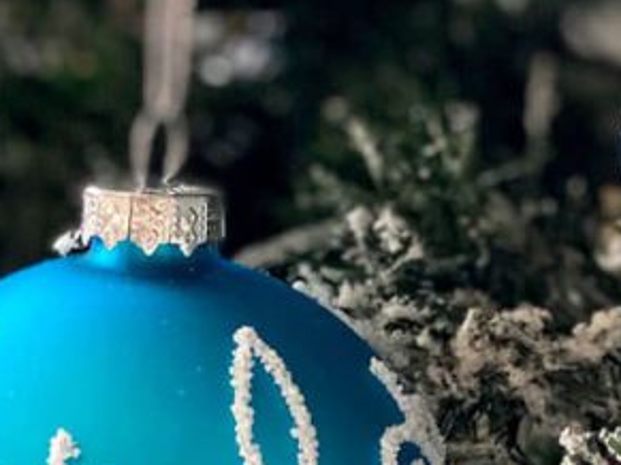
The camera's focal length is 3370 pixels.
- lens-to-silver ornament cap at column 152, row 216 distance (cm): 43
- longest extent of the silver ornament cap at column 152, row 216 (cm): 2
